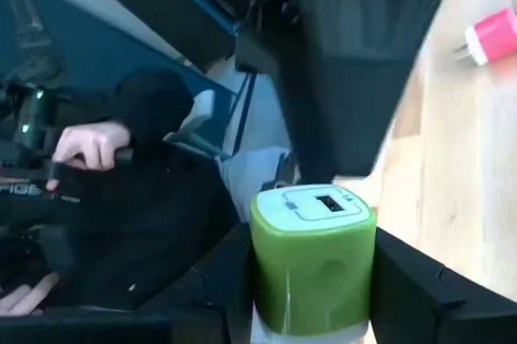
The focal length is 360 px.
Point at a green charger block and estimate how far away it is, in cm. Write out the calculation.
Position in the image: (312, 221)
Edges: (257, 272), (371, 266)
Apparent size = sqrt((371 - 257)^2 + (272 - 266)^2) = 114 px
Actual size ≈ 2.7 cm
Distance from the camera = focal length * actual size / apparent size = 360 * 2.7 / 114 = 8.5 cm
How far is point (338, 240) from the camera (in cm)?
8.0
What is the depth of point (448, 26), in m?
0.356
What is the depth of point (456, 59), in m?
0.337
